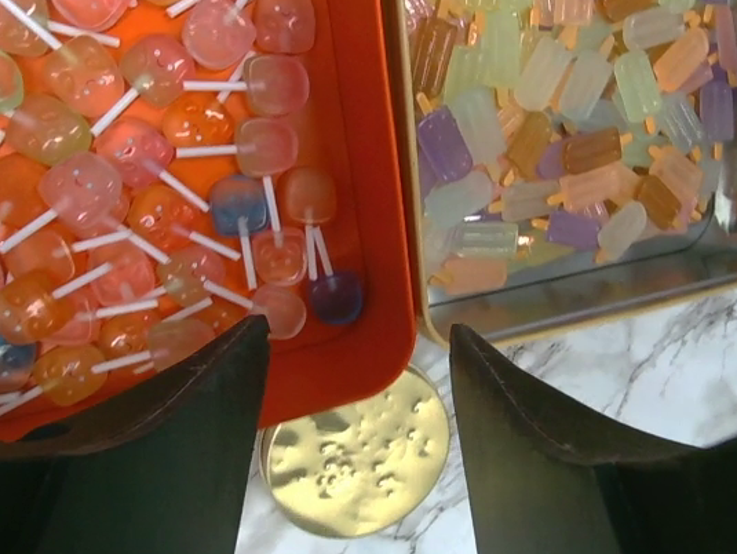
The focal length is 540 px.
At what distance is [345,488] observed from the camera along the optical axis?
23.3 cm

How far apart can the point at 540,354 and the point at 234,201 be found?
0.532 ft

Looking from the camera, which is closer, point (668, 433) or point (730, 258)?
point (730, 258)

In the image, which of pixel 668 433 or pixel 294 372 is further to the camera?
pixel 668 433

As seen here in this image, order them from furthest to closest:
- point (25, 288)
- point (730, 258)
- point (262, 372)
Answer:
point (730, 258)
point (25, 288)
point (262, 372)

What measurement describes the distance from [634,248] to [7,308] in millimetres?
255

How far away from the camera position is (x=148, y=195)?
184 mm

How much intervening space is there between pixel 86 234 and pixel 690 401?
0.315 m

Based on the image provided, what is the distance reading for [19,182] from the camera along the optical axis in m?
0.169

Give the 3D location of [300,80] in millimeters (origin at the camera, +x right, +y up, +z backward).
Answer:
(-23, 68, -187)

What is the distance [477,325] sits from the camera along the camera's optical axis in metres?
0.201

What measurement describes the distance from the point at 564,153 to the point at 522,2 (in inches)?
2.38

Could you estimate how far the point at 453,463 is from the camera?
0.262 meters

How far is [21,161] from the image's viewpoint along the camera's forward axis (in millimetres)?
169

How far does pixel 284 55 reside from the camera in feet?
0.606

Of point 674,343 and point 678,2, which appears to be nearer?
point 678,2

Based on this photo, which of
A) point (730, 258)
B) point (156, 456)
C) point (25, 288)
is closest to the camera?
point (156, 456)

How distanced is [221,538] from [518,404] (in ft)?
0.220

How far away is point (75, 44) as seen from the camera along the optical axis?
16.6 cm

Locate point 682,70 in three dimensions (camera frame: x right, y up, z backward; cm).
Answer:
(13.5, 8.9, -22.6)

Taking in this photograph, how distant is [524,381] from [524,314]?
10.9 cm

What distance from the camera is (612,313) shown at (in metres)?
0.200

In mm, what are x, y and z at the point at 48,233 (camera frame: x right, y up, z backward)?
(-103, 14, -175)
